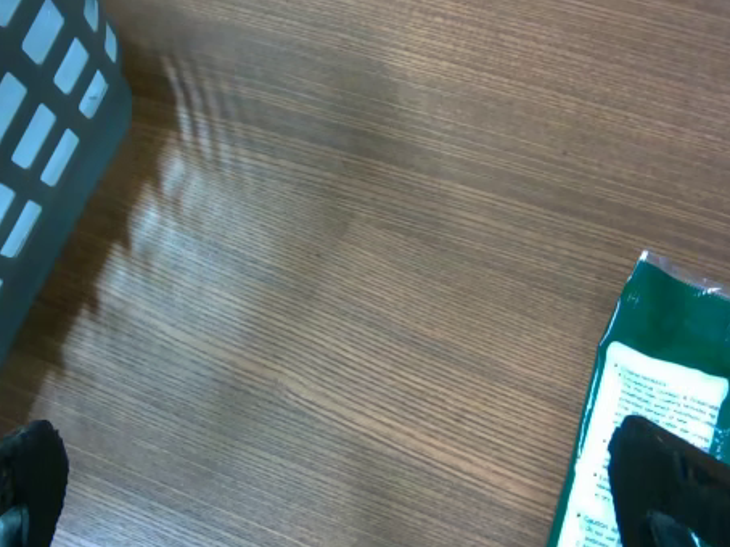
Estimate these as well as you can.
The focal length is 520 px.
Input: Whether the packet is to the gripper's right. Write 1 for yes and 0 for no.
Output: 1
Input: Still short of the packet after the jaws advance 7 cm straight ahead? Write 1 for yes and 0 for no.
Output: 1
